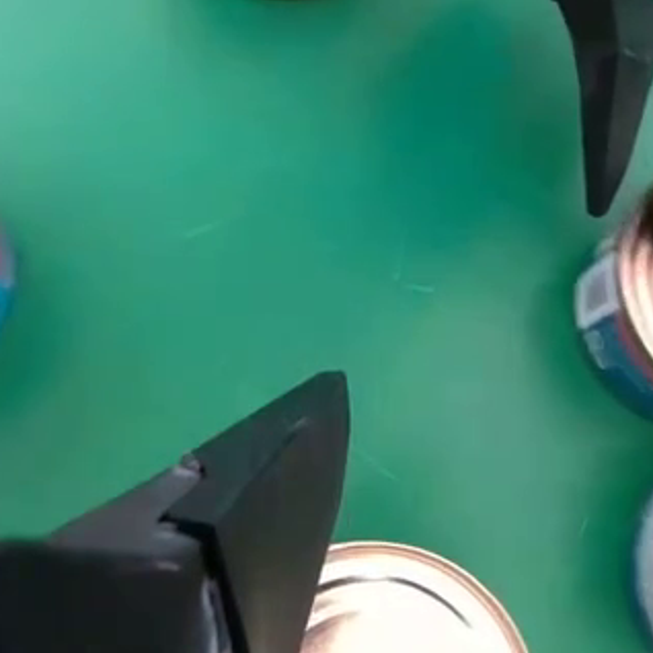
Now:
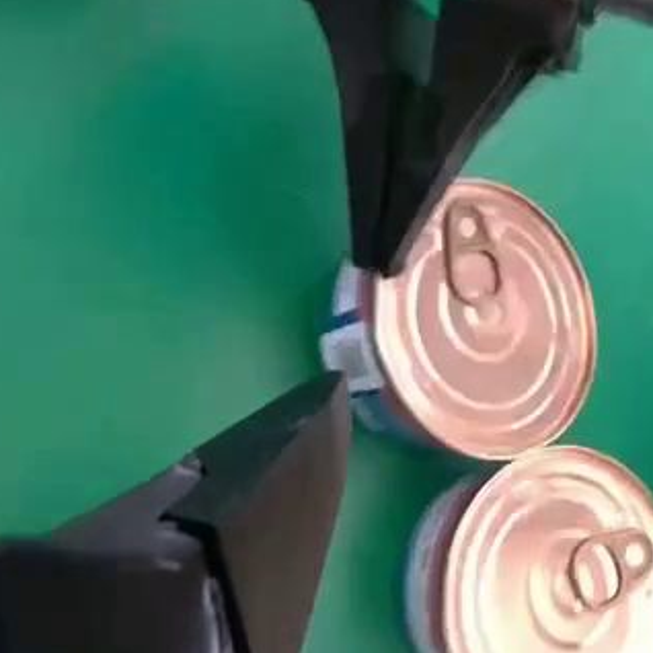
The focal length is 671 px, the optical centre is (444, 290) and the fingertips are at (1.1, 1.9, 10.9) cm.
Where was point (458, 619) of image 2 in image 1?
out of view
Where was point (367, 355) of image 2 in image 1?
[618, 317]
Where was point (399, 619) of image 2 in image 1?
[628, 589]
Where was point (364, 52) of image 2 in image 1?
[599, 41]
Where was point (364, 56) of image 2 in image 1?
[599, 44]
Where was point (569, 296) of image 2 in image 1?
out of view
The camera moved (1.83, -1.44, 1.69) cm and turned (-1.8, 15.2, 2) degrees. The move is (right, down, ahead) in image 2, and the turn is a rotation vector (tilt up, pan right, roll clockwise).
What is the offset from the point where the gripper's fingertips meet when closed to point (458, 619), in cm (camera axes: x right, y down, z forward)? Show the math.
Match in image 1: out of view, so can't triangulate
Depth ≈ 18.4 cm
Right of the camera = (x - centre x) * depth / focal length = (458 - 444) * 18.4 / 671 = 0.4 cm
Down from the camera = (y - centre y) * depth / focal length = (619 - 290) * 18.4 / 671 = 9.0 cm
From the fingertips = (right, down, depth) - fingertips = (0.4, 9.0, 18.4) - (1.1, 1.9, 10.9) = (-0.7, 7.1, 7.5) cm
Between the fingers? no
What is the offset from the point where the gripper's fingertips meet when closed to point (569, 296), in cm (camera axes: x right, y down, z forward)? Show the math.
Match in image 1: out of view, so can't triangulate
Depth ≈ 22.1 cm
Right of the camera = (x - centre x) * depth / focal length = (569 - 444) * 22.1 / 671 = 4.1 cm
Down from the camera = (y - centre y) * depth / focal length = (296 - 290) * 22.1 / 671 = 0.2 cm
From the fingertips = (right, down, depth) - fingertips = (4.1, 0.2, 22.1) - (1.1, 1.9, 10.9) = (3.0, -1.7, 11.2) cm
Between the fingers? no
